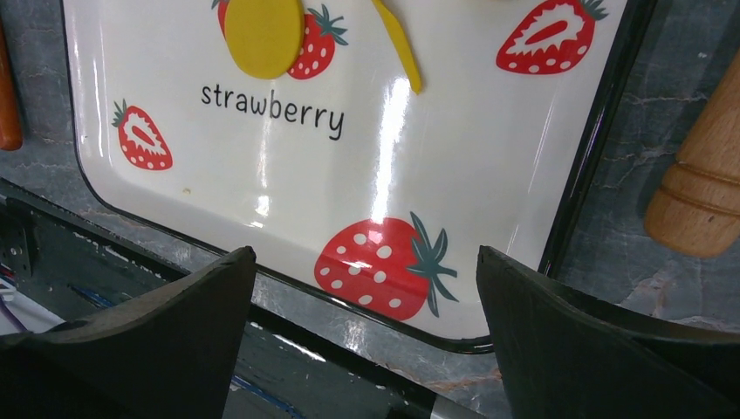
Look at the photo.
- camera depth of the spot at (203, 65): 242 mm
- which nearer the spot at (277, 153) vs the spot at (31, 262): The spot at (277, 153)
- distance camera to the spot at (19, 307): 448 mm
